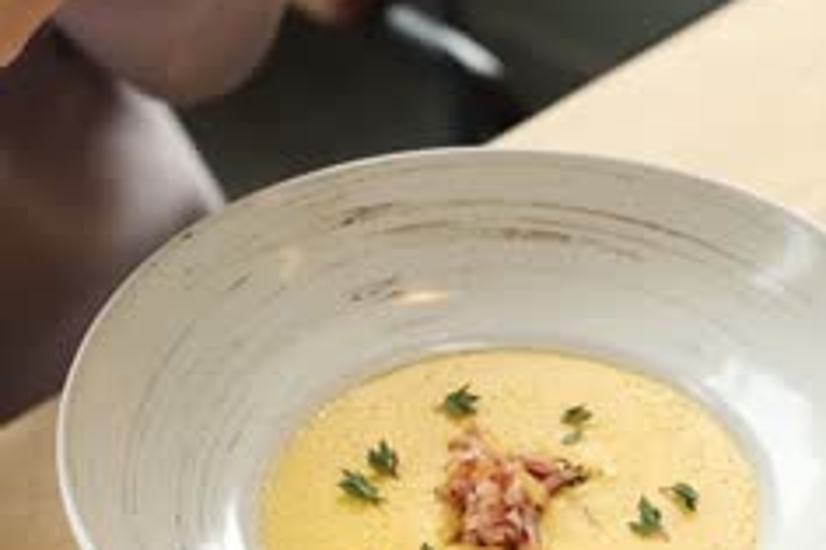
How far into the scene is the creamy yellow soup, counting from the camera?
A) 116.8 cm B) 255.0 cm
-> A) 116.8 cm
